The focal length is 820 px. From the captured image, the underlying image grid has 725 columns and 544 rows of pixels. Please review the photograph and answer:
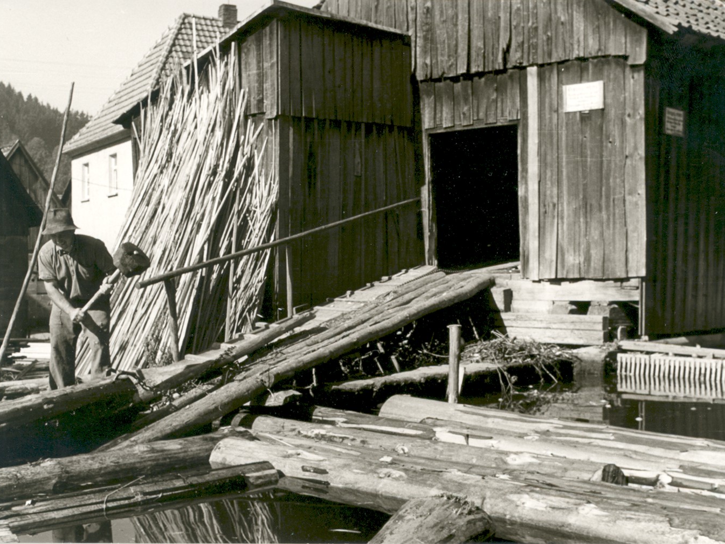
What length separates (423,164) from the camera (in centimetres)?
1302

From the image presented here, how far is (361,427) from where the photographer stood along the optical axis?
7305 millimetres

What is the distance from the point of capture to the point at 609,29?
10.9m

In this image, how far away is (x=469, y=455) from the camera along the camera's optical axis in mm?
6155

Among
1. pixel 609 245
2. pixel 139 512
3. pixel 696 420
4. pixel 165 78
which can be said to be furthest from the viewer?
pixel 165 78

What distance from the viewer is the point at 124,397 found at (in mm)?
7438

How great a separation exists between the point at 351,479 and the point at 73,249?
3.80 meters

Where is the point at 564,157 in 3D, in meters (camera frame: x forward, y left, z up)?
(11.18, -2.75, 1.55)

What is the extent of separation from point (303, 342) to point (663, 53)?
6.23 m

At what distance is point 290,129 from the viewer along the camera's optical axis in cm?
1168

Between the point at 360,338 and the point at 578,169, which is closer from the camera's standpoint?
the point at 360,338

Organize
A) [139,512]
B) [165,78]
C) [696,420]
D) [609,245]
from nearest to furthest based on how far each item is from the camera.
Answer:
1. [139,512]
2. [696,420]
3. [609,245]
4. [165,78]

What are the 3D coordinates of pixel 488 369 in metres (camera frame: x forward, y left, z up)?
(9.67, -1.48, -1.15)

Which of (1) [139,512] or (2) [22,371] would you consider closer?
(1) [139,512]

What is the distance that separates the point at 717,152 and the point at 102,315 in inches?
365

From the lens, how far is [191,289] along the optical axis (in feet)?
33.9

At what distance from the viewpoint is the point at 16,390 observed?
9.41 meters

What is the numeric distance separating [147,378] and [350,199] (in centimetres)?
501

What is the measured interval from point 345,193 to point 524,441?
21.7ft

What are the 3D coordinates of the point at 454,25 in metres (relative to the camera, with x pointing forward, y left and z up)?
(12.31, -1.38, 3.69)

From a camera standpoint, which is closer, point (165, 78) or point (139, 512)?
point (139, 512)

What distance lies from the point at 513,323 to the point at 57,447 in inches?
242

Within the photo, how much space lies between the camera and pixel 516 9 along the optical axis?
11.7m
